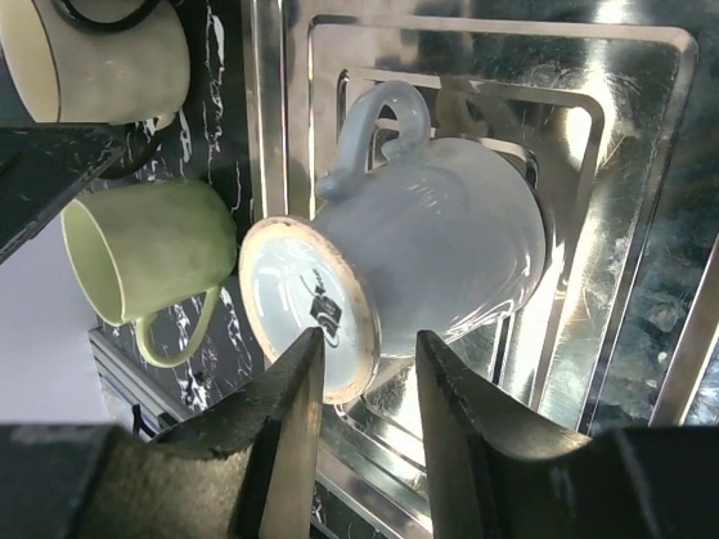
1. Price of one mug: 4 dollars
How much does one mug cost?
One mug costs 4 dollars.
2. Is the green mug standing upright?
No, it is lying on its side.
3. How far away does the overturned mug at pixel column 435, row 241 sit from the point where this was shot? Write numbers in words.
Seventeen centimetres.
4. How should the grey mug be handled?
Grip it gently; it could chip.
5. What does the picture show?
A gripper is positioned over a grey mug lying on its side on a shiny metal surface, with a green mug and a cream-coloured mug nearby.
